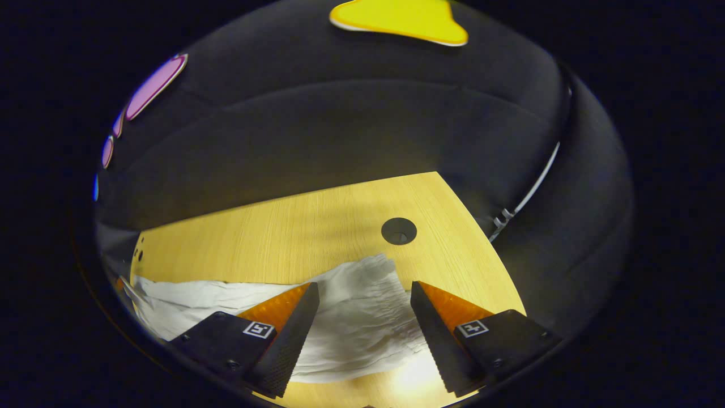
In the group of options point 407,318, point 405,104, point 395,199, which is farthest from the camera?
point 395,199

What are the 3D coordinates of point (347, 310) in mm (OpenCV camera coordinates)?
(-19, 139, 186)

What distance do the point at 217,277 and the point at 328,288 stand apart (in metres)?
0.214

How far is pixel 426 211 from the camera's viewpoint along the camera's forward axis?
0.987 ft

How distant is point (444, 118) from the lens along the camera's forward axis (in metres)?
0.235

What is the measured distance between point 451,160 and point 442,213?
139 millimetres

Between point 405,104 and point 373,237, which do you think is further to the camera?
point 373,237

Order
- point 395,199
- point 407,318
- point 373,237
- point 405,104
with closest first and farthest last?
point 407,318 < point 405,104 < point 373,237 < point 395,199

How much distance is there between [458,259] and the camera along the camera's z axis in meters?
0.227

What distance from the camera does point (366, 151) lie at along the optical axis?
0.281 metres

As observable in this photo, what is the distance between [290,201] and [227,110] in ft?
0.753

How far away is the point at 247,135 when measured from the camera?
190mm

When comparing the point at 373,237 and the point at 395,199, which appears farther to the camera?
the point at 395,199

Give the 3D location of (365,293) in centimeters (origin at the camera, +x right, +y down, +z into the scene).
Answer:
(0.3, 11.9, 20.2)

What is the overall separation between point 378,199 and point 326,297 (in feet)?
0.683

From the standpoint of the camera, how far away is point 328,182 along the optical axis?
33.7 centimetres

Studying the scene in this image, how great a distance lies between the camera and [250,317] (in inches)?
2.93

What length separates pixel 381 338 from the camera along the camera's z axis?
156 millimetres

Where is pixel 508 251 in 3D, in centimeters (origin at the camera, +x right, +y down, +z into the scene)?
(43.3, 14.3, 40.0)

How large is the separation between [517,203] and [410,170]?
0.330 meters

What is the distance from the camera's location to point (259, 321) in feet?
0.242

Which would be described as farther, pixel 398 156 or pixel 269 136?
pixel 398 156

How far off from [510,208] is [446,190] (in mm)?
248
